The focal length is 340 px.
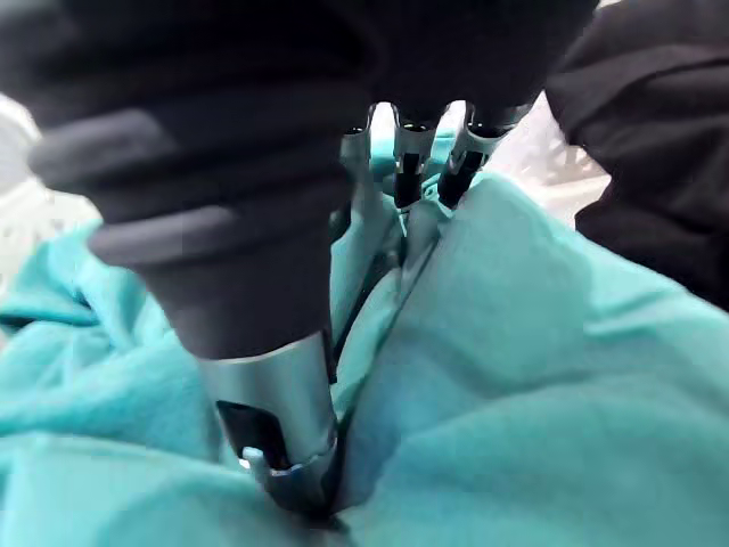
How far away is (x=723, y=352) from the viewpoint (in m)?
0.07

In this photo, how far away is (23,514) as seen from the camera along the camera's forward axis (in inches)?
2.47

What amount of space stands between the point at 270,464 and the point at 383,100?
0.07 metres

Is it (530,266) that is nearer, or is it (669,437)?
(669,437)

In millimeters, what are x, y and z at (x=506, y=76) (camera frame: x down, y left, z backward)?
(-39, -29, -65)

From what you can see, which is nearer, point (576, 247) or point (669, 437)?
point (669, 437)

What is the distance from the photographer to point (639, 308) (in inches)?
3.39

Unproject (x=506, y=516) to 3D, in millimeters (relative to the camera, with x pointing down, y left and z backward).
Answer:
(49, -32, -73)

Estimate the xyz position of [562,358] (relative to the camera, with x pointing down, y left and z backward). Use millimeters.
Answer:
(18, -52, -86)

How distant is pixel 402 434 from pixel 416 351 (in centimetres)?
2.2

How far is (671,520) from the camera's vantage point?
0.216ft

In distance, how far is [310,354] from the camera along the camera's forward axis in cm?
6.2

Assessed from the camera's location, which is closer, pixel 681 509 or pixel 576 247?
pixel 681 509

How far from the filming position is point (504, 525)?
0.07 metres

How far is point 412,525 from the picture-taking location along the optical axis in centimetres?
7.6

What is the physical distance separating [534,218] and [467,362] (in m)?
0.05

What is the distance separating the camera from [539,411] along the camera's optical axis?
80mm

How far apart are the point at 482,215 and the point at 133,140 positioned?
3.65 inches

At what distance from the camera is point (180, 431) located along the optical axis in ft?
0.29

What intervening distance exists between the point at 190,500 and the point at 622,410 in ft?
0.32
